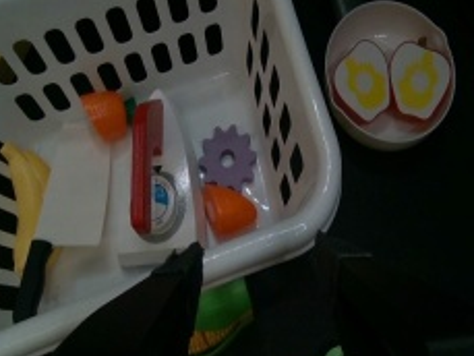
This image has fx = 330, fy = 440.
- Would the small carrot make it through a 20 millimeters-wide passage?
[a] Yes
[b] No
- b
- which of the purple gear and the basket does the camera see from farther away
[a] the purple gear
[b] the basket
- a
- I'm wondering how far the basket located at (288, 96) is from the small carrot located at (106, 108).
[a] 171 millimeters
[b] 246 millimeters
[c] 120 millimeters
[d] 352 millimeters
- a
